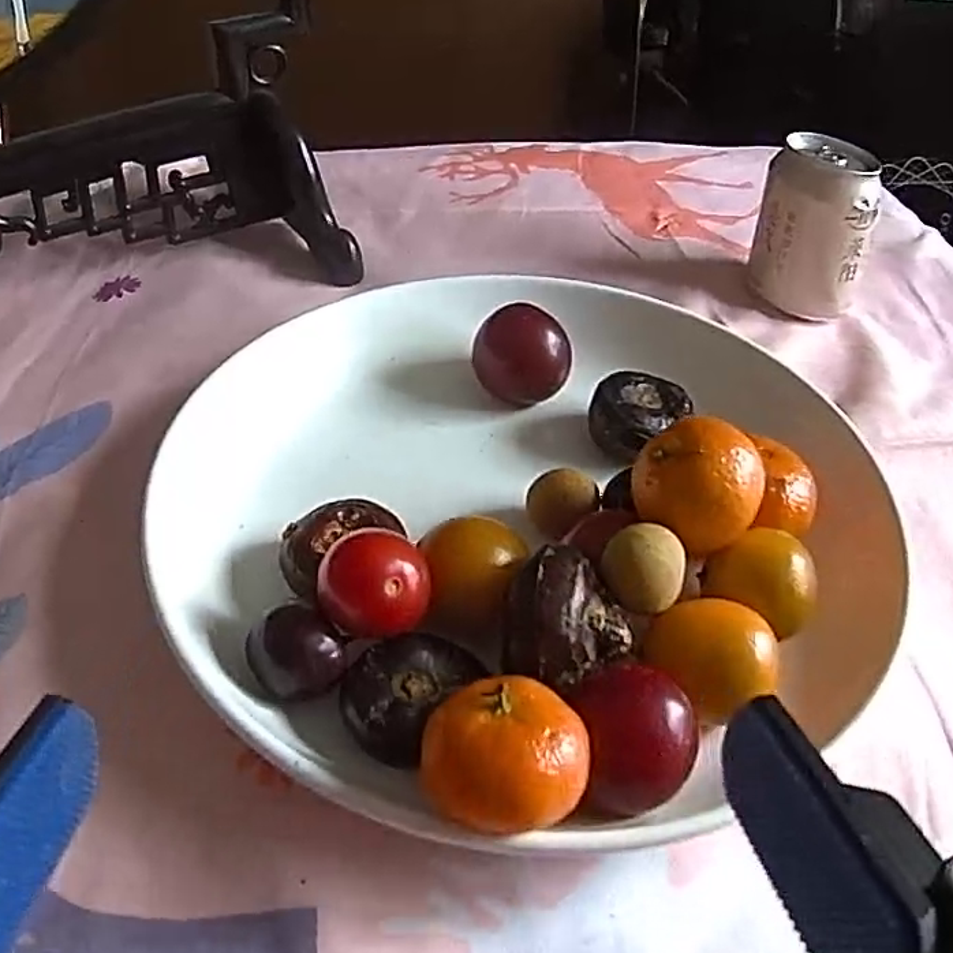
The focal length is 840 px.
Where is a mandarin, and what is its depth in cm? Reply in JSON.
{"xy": [505, 754], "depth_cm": 17.1}
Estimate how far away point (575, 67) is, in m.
1.023
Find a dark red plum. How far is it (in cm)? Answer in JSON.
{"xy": [635, 740], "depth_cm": 18.9}
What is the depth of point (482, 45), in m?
1.007
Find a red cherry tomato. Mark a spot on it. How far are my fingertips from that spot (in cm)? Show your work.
Where the fingertips would meet: at (404, 689), depth ≈ 13.1 cm
Red cherry tomato: at (376, 583), depth ≈ 22.5 cm
Ahead = object depth - fingertip depth = 22.5 - 13.1 = 9.4 cm
Right of the fingertips ≈ -0.8 cm
Down from the fingertips ≈ -0.4 cm
Total distance = √(ahead² + right² + down²) = √(9.4² + (-0.8)² + (-0.4)²) = 9.4 cm
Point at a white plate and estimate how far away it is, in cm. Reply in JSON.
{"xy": [271, 423], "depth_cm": 31.3}
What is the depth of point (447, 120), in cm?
106.8
